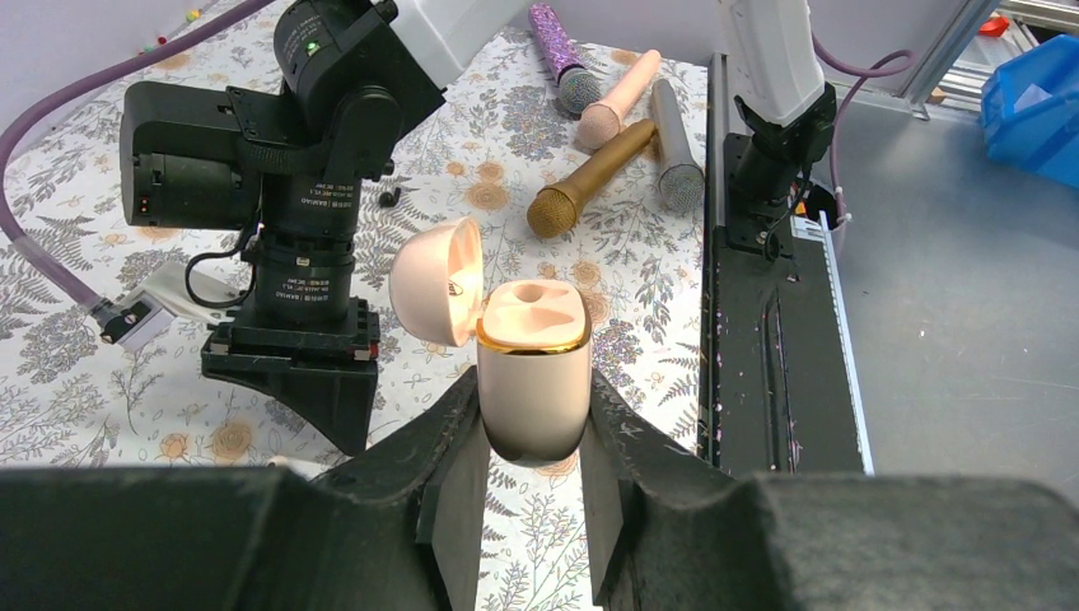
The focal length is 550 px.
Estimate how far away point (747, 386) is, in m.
0.477
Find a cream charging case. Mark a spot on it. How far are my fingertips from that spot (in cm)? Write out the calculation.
Where the fingertips would meet: pixel (534, 380), depth ≈ 14.9 cm
Cream charging case: pixel (529, 325), depth ≈ 10.0 cm
Forward = object depth - fingertip depth = 10.0 - 14.9 = -4.9 cm
Right of the fingertips ≈ 0.0 cm
Down from the fingertips ≈ -1.6 cm
Straight-line distance = sqrt(forward^2 + right^2 + down^2) = sqrt((-4.9)^2 + 0.0^2 + (-1.6)^2) = 5.2 cm
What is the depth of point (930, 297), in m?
0.565
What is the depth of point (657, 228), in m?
0.585
